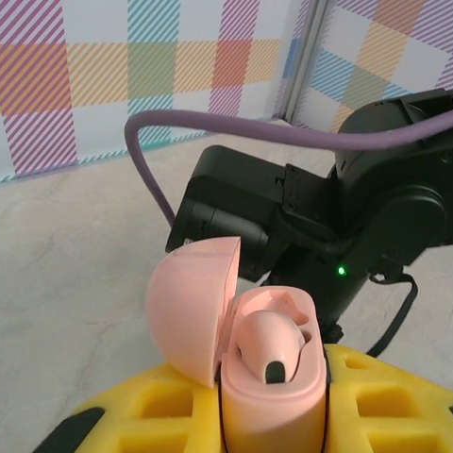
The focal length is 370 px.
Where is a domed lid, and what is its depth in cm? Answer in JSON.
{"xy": [191, 292], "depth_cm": 6.9}
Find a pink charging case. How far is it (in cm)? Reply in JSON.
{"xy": [195, 316], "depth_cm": 6.7}
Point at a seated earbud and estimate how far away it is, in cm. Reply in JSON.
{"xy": [271, 342], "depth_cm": 6.6}
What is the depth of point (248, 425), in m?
0.063
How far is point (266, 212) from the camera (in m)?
0.199
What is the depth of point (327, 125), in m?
0.888
